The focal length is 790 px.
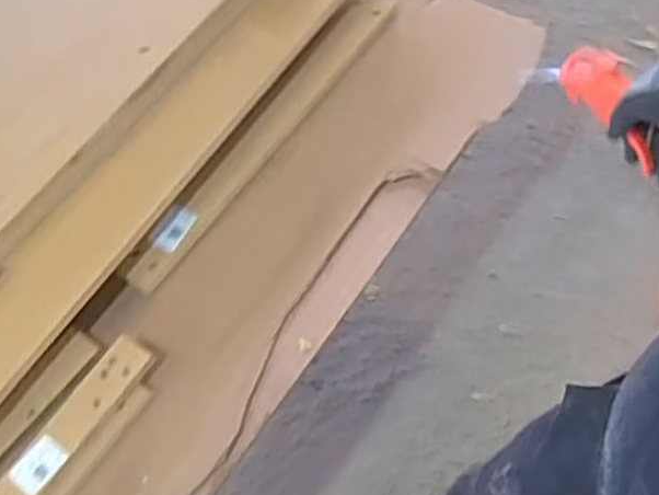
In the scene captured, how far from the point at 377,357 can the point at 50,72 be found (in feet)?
2.507

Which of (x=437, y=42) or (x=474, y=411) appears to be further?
(x=474, y=411)

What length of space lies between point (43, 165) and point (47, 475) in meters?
0.372

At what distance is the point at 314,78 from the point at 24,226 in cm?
42.7

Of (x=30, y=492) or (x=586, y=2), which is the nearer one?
(x=30, y=492)

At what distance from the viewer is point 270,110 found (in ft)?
3.659

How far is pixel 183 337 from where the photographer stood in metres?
1.005

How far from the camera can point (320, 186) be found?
3.487 ft

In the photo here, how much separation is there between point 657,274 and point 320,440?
0.740 m

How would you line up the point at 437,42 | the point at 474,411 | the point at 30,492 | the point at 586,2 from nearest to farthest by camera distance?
the point at 30,492, the point at 437,42, the point at 474,411, the point at 586,2

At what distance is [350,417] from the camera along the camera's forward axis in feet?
4.885

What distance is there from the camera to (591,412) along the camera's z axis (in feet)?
1.884

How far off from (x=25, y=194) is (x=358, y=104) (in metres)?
0.439

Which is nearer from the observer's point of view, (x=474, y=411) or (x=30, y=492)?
(x=30, y=492)

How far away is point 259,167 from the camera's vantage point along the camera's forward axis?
3.558 feet

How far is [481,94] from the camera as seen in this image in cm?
107.7

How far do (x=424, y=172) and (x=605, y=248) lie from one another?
689 millimetres

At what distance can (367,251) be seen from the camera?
1030 millimetres

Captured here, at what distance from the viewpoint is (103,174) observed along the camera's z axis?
3.352 feet

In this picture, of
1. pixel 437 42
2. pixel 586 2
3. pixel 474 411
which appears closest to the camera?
pixel 437 42

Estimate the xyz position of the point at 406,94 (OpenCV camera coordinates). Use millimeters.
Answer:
(108, -203, 1108)

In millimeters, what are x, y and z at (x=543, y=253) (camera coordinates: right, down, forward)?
(436, 17, 1591)

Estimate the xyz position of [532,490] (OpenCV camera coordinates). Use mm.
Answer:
(167, 200, 622)
